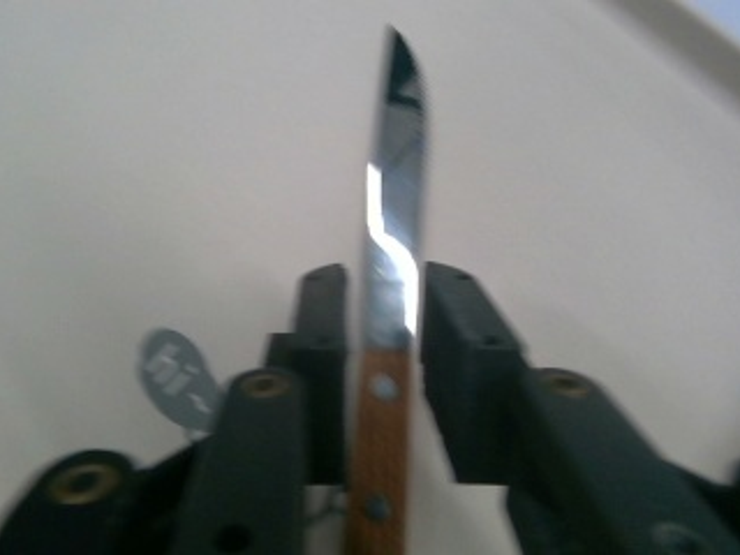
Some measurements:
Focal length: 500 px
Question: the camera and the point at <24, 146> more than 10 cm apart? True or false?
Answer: True.

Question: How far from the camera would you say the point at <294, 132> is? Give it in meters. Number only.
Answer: 0.158

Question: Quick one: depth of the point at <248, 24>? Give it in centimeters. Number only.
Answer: 17.1

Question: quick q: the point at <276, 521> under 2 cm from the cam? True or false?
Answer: False.

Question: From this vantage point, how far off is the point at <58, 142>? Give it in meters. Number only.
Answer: 0.160

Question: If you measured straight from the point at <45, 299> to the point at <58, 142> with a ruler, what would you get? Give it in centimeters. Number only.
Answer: 5.4

